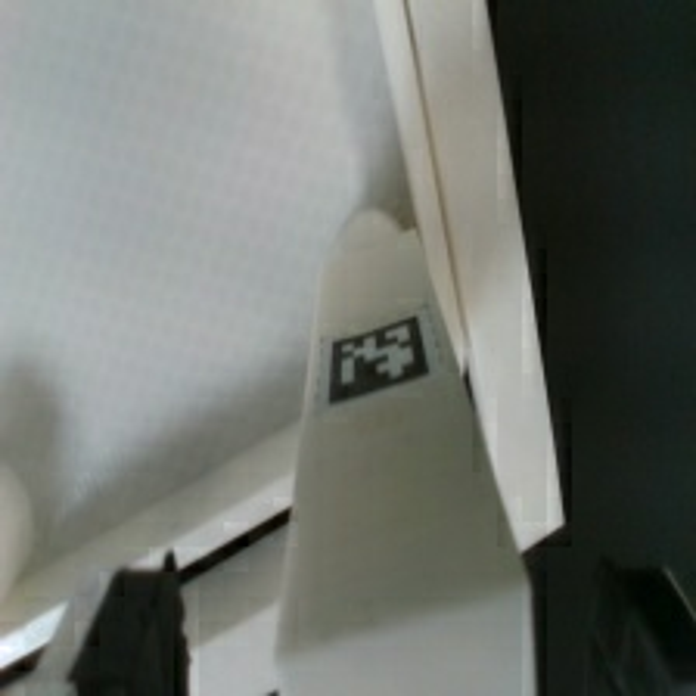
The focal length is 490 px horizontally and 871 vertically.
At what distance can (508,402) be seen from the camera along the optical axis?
0.17m

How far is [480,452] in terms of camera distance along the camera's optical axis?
0.08 m

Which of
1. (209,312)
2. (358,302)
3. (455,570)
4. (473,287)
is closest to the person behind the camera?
(455,570)

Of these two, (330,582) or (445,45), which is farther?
(445,45)

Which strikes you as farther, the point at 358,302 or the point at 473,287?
the point at 473,287

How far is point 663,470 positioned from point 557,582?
1.96 inches

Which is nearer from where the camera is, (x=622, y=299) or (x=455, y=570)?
(x=455, y=570)

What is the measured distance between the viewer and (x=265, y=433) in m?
0.20

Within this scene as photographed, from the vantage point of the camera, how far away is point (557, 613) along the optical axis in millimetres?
216

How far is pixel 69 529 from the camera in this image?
0.20 metres

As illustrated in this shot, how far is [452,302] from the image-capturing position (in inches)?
6.41

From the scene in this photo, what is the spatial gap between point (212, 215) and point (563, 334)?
0.14 metres

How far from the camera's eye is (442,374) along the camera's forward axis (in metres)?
0.10

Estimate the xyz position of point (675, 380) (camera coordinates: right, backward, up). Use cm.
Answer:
(12.8, -19.5, -0.9)

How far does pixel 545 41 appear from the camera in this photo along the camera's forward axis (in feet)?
0.56

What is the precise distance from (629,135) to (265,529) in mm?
163

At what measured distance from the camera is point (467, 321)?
0.533 ft

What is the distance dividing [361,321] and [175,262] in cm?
9.1

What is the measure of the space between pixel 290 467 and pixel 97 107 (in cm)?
9.8

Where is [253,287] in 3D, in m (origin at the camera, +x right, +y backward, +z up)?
(-0.038, -0.185, 0.012)

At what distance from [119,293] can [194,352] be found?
1.16 inches

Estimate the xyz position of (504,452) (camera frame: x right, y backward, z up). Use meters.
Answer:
(0.053, -0.171, -0.022)

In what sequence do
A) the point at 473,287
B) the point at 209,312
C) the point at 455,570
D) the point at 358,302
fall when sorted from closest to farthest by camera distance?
the point at 455,570 < the point at 358,302 < the point at 473,287 < the point at 209,312
